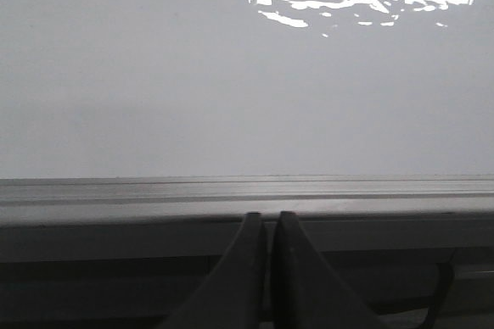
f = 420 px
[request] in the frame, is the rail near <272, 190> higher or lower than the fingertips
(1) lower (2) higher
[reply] 2
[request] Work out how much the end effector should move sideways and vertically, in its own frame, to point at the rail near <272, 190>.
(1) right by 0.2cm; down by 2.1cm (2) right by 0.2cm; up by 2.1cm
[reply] 1
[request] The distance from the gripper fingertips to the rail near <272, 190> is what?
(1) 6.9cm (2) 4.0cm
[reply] 1
